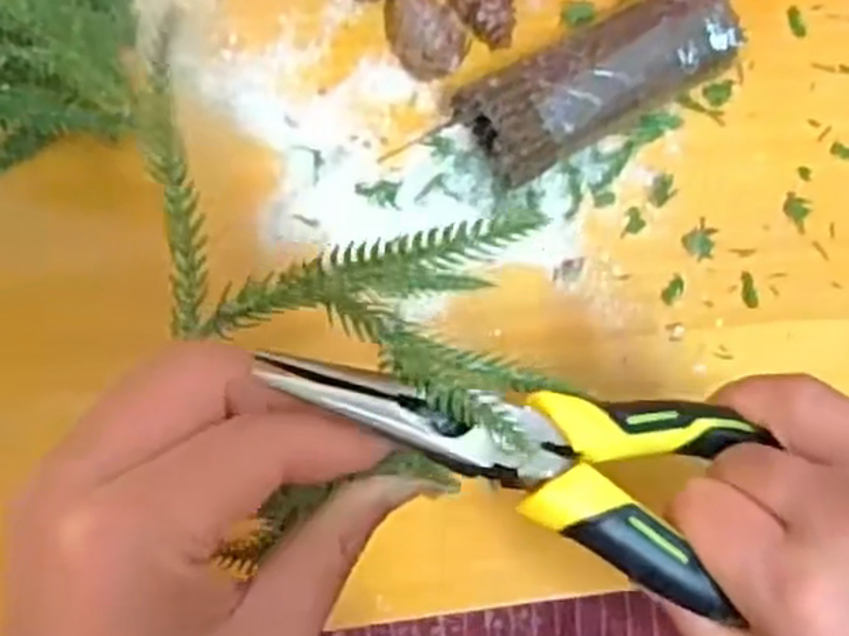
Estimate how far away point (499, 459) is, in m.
0.224
